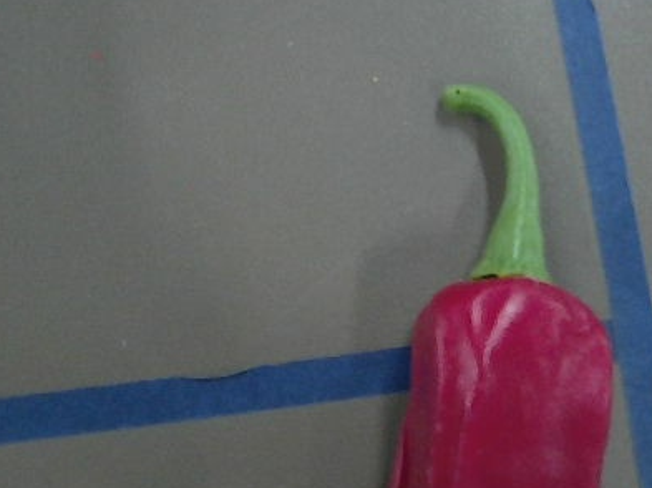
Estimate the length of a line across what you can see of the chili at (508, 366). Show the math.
Actual size ~ 4.0 cm
Opposite edges: (412, 350), (613, 384)
Size in the image = sqrt((613 - 412)**2 + (384 - 350)**2) = 204 px
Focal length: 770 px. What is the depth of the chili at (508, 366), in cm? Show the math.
Depth = focal length * actual size / size in the image = 770 * 4.0 / 204 = 15.1 cm
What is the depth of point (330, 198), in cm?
17.8
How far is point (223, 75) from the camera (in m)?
0.18
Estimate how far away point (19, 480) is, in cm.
16.8
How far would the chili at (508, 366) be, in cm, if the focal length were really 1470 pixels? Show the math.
Depth = focal length * actual size / size in the image = 1470 * 4.0 / 204 = 28.8 cm
